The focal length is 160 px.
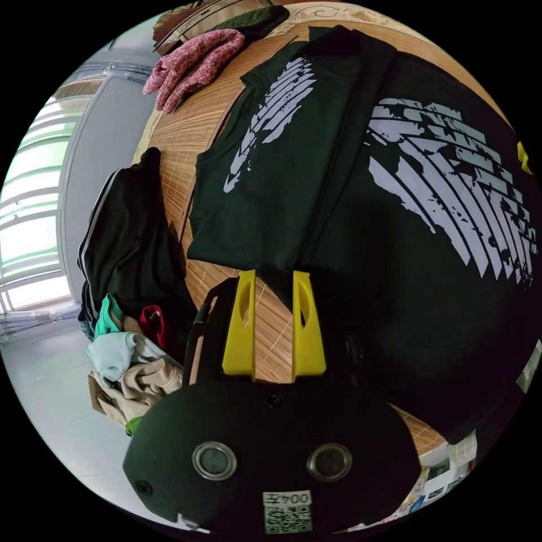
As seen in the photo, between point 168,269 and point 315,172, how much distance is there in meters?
0.32

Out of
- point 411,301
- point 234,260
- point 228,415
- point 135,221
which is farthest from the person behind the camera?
point 135,221

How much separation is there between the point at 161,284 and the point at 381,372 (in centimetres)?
41.6

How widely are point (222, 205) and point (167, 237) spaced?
6.99 inches

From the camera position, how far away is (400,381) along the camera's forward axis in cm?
14.1

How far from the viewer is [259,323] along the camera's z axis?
242 millimetres

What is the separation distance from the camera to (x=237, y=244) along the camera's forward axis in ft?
0.68

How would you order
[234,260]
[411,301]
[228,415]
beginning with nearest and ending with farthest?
[228,415] < [411,301] < [234,260]

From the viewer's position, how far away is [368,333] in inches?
6.33

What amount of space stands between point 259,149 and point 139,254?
33.9 centimetres

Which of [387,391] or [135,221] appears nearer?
[387,391]

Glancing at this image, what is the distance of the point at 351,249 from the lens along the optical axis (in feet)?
0.52

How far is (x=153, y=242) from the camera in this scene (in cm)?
29.5

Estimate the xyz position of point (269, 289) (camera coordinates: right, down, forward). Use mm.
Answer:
(-5, 17, 224)

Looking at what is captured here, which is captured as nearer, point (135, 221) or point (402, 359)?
point (402, 359)

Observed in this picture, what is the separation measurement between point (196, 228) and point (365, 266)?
0.27 m

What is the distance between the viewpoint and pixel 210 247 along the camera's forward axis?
22.1 cm

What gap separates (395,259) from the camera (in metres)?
0.14

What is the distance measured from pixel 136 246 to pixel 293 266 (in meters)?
0.37

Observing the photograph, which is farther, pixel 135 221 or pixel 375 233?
pixel 135 221

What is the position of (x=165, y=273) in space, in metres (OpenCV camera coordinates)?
(-0.225, -0.008, 0.291)

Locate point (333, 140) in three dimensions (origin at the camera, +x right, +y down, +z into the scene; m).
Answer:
(0.065, -0.148, 0.127)

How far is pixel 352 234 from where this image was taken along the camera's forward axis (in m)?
0.16
